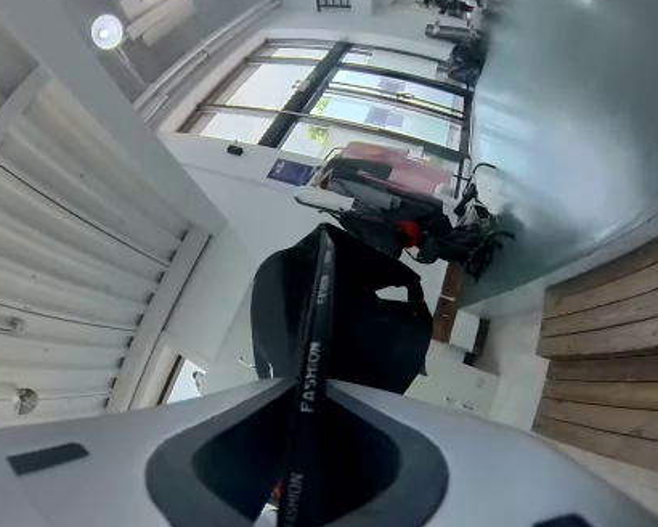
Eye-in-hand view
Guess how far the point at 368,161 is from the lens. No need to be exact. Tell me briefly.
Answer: I'd say 1.7 m.
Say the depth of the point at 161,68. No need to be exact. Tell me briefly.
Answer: The depth is 3.0 m.
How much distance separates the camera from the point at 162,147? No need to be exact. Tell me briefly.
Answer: 1.4 m.
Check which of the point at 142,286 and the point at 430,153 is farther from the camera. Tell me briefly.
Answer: The point at 430,153 is the more distant one.
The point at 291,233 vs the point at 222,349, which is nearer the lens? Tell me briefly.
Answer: I'd say the point at 222,349.
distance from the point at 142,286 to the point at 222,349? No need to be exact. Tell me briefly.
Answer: I get 1.1 m.
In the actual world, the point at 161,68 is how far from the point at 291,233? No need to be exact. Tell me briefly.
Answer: Looks like 4.2 m.
